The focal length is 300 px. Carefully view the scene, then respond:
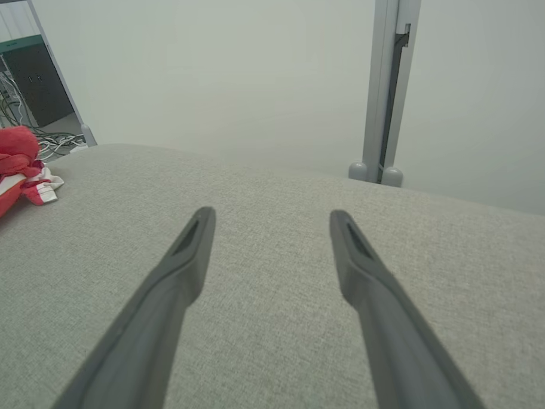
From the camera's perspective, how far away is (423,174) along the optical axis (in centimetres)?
57.1

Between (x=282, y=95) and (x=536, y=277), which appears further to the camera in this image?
(x=282, y=95)

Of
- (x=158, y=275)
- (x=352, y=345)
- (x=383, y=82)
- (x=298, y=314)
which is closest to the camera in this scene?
(x=158, y=275)

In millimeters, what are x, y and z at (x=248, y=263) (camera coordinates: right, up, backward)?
(-20, -47, -238)

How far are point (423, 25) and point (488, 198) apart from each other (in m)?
0.330

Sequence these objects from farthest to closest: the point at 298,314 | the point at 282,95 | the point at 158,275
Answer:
the point at 282,95 > the point at 298,314 > the point at 158,275

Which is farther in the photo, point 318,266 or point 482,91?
point 482,91

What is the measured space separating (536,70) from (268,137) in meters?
0.493

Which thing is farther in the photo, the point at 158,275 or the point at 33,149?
the point at 33,149

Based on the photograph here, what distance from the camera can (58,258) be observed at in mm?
268

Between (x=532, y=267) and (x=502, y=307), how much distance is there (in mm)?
57

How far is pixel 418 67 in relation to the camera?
472 mm

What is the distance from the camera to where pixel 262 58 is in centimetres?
59.0

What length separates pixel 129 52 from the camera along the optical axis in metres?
0.750

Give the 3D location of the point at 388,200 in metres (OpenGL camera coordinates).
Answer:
(0.126, 0.005, -0.314)

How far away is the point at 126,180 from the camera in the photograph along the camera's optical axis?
391mm

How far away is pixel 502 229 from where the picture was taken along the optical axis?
0.850ft

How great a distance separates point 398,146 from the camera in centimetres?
56.4

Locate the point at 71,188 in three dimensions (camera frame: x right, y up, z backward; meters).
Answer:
(-0.270, 0.022, -0.388)

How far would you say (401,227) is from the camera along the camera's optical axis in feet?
0.871

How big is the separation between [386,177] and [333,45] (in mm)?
279

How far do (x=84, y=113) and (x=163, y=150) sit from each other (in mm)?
713

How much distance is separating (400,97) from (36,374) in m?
0.588
